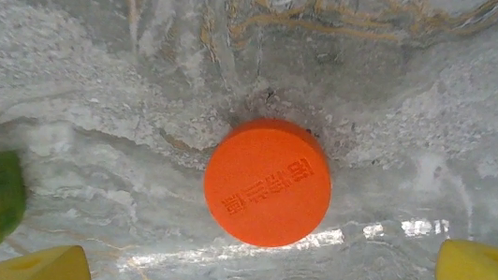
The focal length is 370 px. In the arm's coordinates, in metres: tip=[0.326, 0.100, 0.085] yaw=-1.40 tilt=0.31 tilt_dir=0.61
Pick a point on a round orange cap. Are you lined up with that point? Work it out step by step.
Round orange cap: at (267, 182)
Spot straight below the gripper: (279, 191)
Error right in the image ≈ -0.004 m
Error up in the image ≈ 0.004 m
Image right, in the arm's axes = (cos(yaw), sin(yaw)) = (cos(-1.40), sin(-1.40)) = (0.170, -0.985)
Image up, in the arm's axes = (-sin(yaw), cos(yaw)) = (0.985, 0.170)
Move = error right * image right + error up * image up = -0.004 * (0.170, -0.985) + 0.004 * (0.985, 0.170) = (0.003, 0.005) m
Target = tip + move = (0.326, 0.100) + (0.003, 0.005) = (0.329, 0.105) m
Distance to move = sqrt(0.003^2 + 0.005^2) = 0.006 m
Lined up (within 0.02 m)? 0.006 < 0.02, so yes
